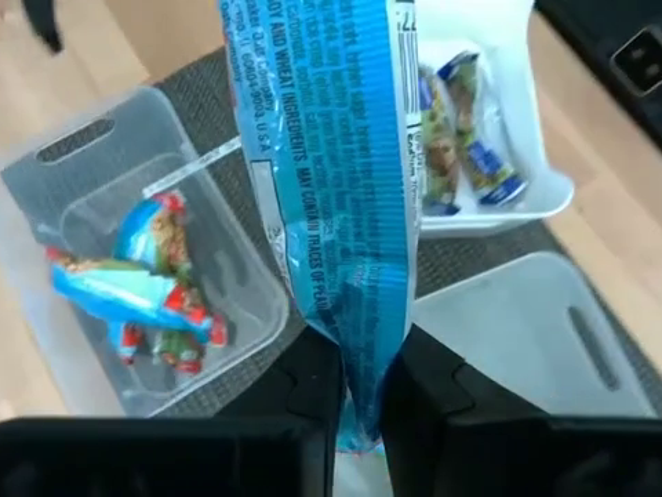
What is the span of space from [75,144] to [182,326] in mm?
205

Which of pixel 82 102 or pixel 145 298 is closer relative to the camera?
pixel 145 298

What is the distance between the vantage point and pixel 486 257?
0.37 meters

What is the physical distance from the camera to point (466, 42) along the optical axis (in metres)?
0.38

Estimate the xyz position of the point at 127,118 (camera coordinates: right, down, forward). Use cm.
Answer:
(-17.9, -11.5, 38.4)

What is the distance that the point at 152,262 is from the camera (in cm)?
30.3

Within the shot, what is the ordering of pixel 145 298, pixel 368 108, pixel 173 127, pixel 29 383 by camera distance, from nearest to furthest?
1. pixel 368 108
2. pixel 145 298
3. pixel 29 383
4. pixel 173 127

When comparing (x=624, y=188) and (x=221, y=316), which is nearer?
(x=221, y=316)

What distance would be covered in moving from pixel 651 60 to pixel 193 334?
16.64 inches

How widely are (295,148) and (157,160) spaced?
34.1 cm

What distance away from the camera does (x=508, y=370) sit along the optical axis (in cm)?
34.2

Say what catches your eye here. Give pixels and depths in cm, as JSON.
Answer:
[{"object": "blue granola bar", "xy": [328, 180], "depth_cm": 7.3}]

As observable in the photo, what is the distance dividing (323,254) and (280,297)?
28.0 centimetres

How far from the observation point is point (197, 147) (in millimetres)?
383

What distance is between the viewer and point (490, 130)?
376 millimetres

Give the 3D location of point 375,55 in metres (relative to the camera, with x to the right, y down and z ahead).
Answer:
(0.007, -0.028, 0.066)

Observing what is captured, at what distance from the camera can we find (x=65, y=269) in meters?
0.28

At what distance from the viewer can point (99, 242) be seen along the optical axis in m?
0.36
